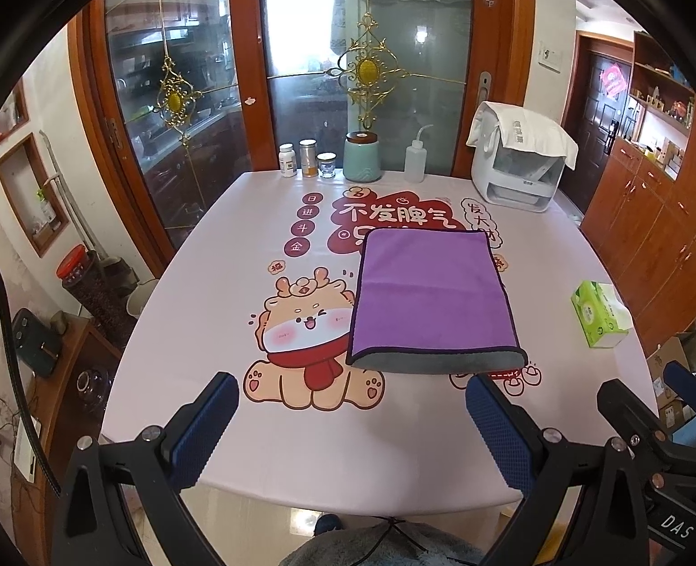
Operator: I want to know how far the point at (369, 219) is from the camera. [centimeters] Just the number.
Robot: 64.9
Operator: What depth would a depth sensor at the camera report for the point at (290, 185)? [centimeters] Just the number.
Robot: 78.4
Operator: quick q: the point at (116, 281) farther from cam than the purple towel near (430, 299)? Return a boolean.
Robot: true
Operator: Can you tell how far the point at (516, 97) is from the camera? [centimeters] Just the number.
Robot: 58.6
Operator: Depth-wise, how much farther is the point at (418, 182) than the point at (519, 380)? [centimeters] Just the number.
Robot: 42.1
